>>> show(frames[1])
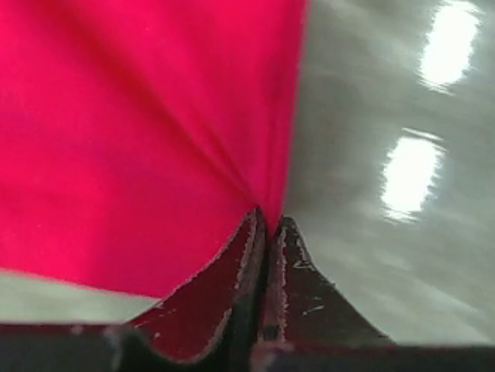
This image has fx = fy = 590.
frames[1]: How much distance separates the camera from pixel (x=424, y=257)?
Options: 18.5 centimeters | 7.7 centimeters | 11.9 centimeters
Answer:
18.5 centimeters
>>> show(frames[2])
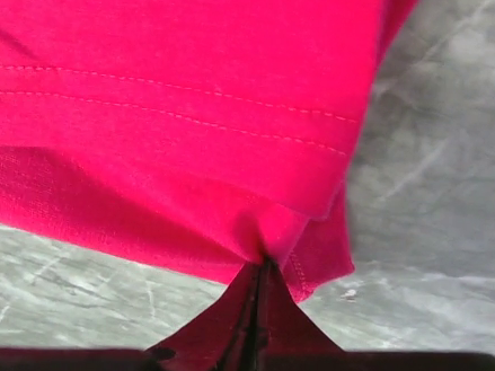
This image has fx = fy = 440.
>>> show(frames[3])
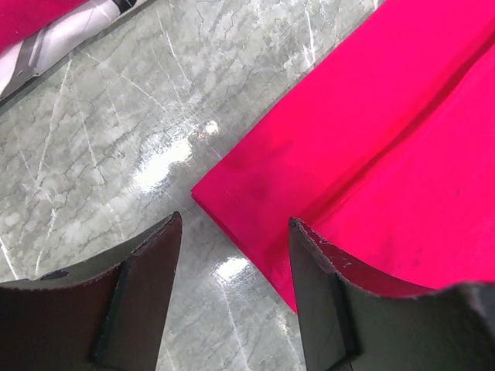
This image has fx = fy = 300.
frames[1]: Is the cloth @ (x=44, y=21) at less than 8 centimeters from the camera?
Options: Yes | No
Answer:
No
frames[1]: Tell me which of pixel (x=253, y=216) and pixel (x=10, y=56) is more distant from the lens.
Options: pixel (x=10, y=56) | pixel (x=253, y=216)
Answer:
pixel (x=10, y=56)
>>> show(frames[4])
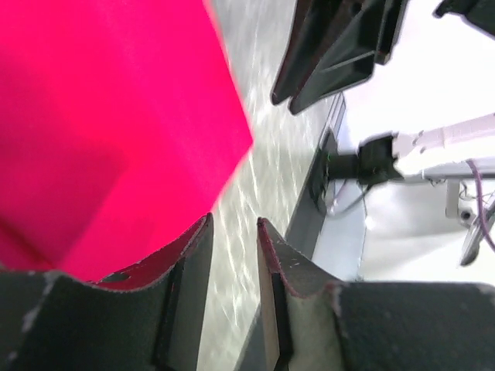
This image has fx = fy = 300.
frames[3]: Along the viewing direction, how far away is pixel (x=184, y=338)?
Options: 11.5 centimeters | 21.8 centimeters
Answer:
21.8 centimeters
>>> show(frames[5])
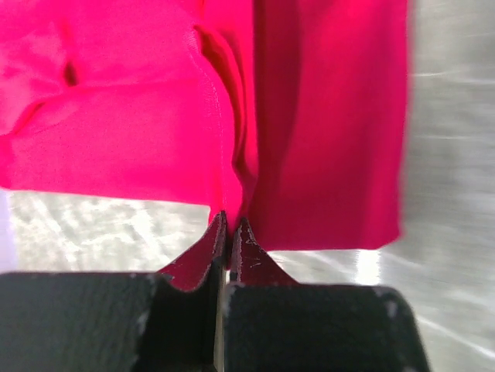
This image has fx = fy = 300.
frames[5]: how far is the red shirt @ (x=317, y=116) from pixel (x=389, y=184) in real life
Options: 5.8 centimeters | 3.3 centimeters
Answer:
5.8 centimeters
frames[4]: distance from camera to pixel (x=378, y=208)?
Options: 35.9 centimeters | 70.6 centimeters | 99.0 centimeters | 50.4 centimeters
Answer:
99.0 centimeters
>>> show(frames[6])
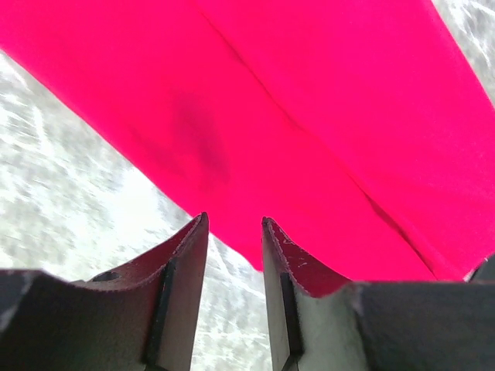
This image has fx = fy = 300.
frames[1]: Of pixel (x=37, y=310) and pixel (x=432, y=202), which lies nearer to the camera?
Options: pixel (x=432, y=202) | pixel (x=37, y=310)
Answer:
pixel (x=432, y=202)
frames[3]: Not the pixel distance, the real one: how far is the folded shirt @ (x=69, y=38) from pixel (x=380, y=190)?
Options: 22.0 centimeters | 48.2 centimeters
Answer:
22.0 centimeters
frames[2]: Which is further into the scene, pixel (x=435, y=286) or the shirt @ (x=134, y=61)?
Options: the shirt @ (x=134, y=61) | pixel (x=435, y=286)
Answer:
pixel (x=435, y=286)
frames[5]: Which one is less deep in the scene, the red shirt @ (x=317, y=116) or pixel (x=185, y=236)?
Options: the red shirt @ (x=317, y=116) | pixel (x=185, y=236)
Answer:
the red shirt @ (x=317, y=116)
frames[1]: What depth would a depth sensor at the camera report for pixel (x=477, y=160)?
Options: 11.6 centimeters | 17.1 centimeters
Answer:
17.1 centimeters
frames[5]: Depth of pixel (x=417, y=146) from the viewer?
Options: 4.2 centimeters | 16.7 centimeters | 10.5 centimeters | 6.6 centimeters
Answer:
16.7 centimeters
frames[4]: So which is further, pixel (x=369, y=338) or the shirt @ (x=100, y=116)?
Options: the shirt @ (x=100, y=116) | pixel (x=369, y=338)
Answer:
the shirt @ (x=100, y=116)
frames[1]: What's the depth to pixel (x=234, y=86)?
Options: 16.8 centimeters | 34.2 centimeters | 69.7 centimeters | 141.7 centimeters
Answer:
16.8 centimeters
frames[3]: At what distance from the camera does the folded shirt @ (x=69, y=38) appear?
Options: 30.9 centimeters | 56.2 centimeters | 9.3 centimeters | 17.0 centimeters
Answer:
17.0 centimeters
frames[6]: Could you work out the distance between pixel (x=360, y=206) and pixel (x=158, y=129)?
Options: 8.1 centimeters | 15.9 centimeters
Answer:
15.9 centimeters
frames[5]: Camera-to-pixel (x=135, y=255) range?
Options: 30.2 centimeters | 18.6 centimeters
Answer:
30.2 centimeters
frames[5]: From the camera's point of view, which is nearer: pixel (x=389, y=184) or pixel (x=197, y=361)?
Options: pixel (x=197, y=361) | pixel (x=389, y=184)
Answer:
pixel (x=197, y=361)
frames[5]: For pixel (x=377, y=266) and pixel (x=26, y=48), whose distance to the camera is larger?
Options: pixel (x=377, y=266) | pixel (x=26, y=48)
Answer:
pixel (x=26, y=48)
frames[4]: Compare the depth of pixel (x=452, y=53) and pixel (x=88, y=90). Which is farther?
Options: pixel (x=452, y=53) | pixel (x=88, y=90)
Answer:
pixel (x=452, y=53)
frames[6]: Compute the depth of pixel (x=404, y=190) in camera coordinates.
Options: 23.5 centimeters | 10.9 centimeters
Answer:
23.5 centimeters
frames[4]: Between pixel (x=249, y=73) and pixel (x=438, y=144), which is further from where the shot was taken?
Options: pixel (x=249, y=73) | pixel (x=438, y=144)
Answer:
pixel (x=438, y=144)
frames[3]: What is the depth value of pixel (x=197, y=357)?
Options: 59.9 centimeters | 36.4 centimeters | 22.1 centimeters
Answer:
22.1 centimeters
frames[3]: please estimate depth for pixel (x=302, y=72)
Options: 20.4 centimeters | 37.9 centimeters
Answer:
20.4 centimeters
